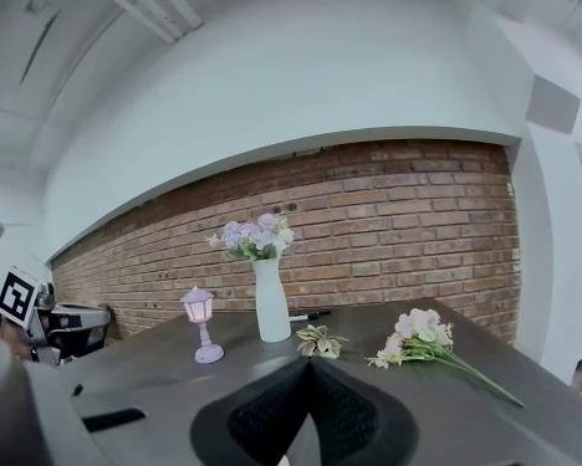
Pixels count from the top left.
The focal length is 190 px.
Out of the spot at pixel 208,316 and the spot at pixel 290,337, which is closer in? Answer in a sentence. Of the spot at pixel 208,316 and the spot at pixel 290,337, the one in front from the camera's view is the spot at pixel 208,316.
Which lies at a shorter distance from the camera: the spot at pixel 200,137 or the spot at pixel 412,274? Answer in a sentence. Of the spot at pixel 200,137 and the spot at pixel 412,274, the one in front from the camera's view is the spot at pixel 412,274.
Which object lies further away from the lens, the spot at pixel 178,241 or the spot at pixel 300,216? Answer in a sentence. Depth comparison of the spot at pixel 178,241 and the spot at pixel 300,216: the farther is the spot at pixel 178,241.
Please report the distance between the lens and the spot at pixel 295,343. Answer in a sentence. In this image, the depth of the spot at pixel 295,343 is roughly 44.3 centimetres.
